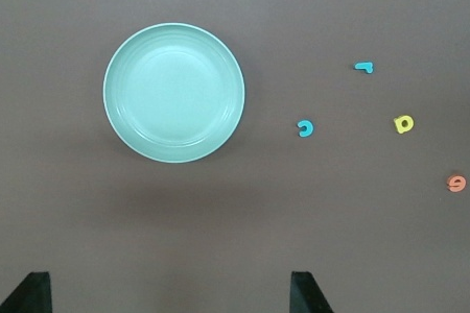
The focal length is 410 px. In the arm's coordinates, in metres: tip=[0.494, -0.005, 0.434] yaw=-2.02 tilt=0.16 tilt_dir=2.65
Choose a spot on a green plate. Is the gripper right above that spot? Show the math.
Green plate: at (172, 93)
Where the gripper would land: (191, 96)
Offset right in the picture ≈ -0.027 m
Offset up in the picture ≈ 0.006 m
Picture right, in the arm's axes = (cos(yaw), sin(yaw)) = (cos(-2.02), sin(-2.02)) = (-0.434, -0.901)
Picture up, in the arm's axes = (-sin(yaw), cos(yaw)) = (0.901, -0.434)
Move = offset right × picture right + offset up × picture up = -0.027 × (-0.434, -0.901) + 0.006 × (0.901, -0.434) = (0.017, 0.022) m
New position = tip + move = (0.494, -0.005) + (0.017, 0.022) = (0.511, 0.017) m
Distance to move = √(0.017² + 0.022²) = 0.028 m
Lined up (within 0.02 m)? 0.028 ≥ 0.02, so no
